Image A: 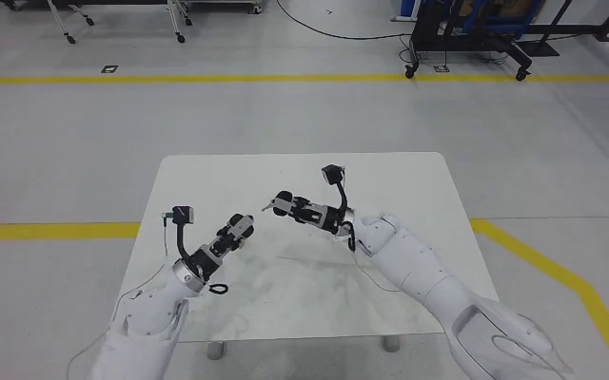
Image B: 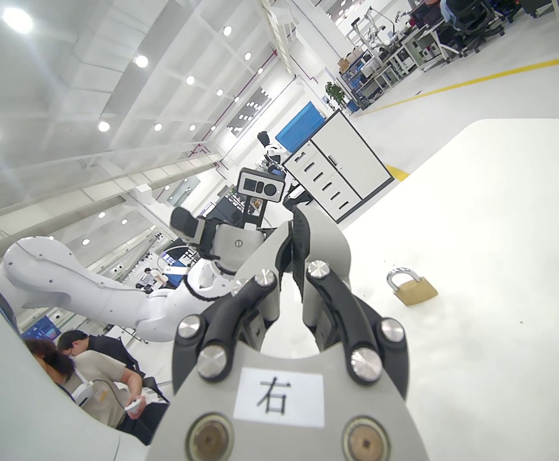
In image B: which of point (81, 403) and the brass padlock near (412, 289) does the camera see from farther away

Point (81, 403).

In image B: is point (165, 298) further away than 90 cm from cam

No.

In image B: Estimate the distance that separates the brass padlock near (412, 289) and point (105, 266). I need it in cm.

776.4 cm.

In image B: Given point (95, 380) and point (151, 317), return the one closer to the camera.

Point (151, 317).

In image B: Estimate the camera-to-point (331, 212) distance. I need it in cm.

231.8 cm.

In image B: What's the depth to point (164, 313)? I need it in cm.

43.0 cm.

